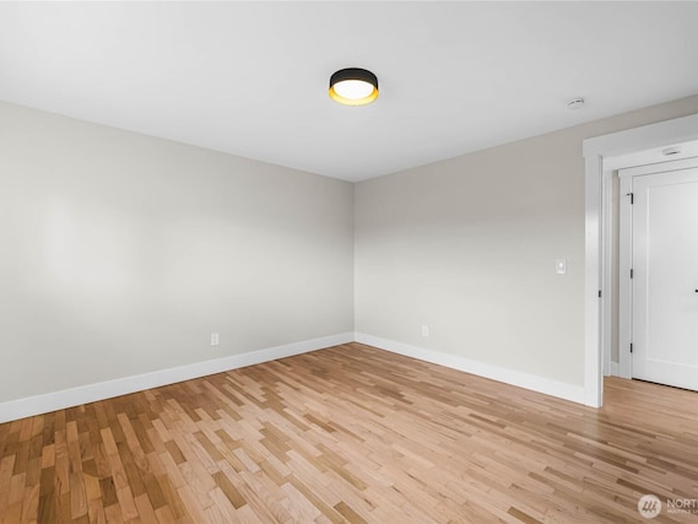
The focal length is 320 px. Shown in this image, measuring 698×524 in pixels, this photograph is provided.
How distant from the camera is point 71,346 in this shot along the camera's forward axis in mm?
2845

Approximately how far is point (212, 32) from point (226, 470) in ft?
8.37

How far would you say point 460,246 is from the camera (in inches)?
147

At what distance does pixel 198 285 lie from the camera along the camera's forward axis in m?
3.56

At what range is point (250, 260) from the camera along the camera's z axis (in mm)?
3979

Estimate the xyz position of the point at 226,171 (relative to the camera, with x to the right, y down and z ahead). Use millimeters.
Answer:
(-1440, -1072, 3769)

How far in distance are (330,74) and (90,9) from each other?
129 cm

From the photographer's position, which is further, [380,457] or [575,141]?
[575,141]

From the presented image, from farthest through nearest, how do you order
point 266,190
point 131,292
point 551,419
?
1. point 266,190
2. point 131,292
3. point 551,419

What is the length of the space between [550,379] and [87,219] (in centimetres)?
457

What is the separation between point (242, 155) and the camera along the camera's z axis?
3854 mm

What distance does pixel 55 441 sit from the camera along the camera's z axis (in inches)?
90.4

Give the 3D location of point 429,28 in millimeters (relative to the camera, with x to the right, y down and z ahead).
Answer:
(445, -1272, 1708)

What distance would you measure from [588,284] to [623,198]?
59.2 inches

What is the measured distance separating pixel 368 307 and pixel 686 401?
3.53 metres

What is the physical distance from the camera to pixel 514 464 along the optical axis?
1948 millimetres

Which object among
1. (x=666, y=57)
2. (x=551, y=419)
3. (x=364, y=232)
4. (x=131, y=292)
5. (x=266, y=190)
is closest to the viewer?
(x=666, y=57)

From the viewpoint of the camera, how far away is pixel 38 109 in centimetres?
273

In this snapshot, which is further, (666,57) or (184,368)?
(184,368)

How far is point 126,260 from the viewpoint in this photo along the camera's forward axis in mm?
3115

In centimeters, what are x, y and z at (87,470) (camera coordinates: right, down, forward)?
(-159, 127, 197)

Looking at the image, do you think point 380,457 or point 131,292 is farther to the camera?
point 131,292

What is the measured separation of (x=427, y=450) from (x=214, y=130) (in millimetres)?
3322
